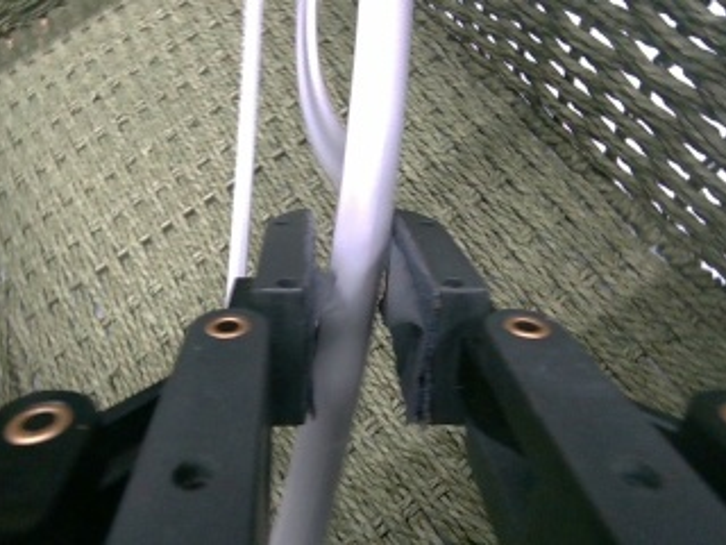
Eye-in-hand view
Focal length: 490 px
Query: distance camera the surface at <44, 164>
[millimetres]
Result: Close to 247 millimetres.
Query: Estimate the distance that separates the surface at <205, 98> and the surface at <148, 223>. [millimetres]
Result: That's roughly 77 millimetres.
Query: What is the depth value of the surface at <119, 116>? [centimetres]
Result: 25.6 centimetres or so.
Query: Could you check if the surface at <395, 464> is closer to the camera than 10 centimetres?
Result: no
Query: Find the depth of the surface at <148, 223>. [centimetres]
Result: Around 22.8 centimetres.
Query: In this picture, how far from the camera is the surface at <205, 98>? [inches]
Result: I'd say 10.1 inches.
